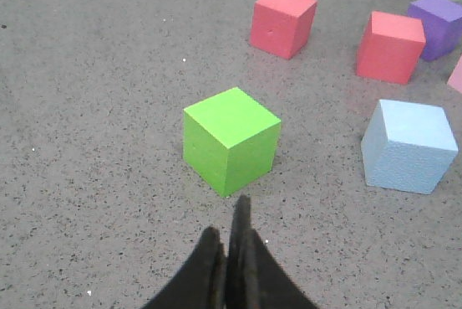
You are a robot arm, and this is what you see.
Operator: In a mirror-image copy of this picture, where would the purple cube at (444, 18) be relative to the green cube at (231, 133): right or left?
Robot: Left.
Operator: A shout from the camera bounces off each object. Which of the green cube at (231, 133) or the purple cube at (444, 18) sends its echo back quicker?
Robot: The green cube.
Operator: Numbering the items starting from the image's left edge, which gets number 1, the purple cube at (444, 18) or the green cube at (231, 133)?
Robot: The green cube.
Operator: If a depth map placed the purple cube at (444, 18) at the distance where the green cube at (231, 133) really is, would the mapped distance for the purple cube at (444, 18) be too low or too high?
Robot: Too low.
